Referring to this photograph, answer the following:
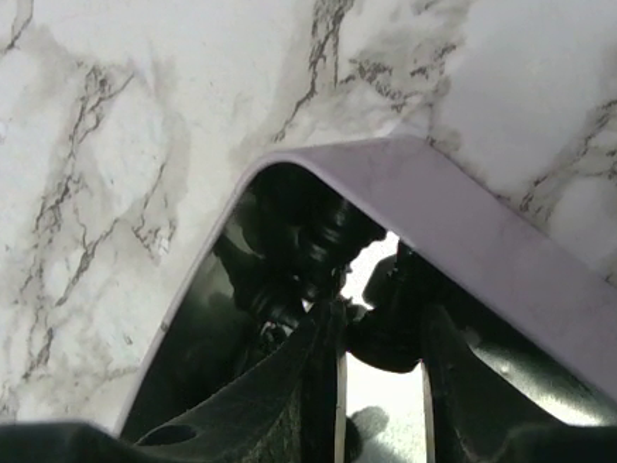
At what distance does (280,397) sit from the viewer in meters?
0.089

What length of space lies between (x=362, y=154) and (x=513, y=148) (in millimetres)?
40

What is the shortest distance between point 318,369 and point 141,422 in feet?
0.204

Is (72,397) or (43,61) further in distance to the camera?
(72,397)

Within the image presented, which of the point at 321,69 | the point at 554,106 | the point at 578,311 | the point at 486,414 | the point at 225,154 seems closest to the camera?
the point at 486,414

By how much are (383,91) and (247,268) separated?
0.054 m

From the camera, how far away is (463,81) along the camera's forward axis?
137mm

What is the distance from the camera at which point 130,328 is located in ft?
0.701

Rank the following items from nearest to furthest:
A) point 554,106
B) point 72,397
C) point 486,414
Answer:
point 486,414 → point 554,106 → point 72,397

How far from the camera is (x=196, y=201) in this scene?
0.615 feet

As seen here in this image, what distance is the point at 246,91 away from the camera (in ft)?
0.558

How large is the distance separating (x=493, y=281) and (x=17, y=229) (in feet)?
0.622

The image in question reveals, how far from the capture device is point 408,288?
138mm

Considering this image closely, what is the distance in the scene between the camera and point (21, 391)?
25.3cm

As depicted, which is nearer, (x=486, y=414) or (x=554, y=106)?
(x=486, y=414)

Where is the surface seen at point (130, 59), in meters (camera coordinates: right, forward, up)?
(-0.051, 0.190, 0.050)

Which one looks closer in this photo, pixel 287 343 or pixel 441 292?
pixel 287 343

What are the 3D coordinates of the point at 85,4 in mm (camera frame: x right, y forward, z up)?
(-65, 196, 68)

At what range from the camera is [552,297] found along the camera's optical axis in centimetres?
10.5

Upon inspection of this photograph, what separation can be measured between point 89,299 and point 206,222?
62mm

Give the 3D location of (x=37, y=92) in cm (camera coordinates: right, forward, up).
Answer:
(-8.6, 21.4, 4.5)

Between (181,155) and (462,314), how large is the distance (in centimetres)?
9.5

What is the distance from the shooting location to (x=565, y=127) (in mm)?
127
